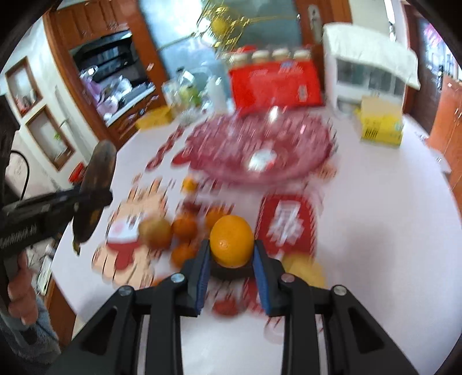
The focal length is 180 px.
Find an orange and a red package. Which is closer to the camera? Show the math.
Orange: at (231, 236), depth ≈ 10.9 cm
Red package: at (289, 84), depth ≈ 42.5 cm
Depths: 10.9 < 42.5
Answer: orange
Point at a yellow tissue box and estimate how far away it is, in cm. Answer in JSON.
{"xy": [159, 116], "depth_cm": 61.1}
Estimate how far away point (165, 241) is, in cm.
25.4
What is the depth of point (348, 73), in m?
0.297
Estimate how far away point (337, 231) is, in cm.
23.6
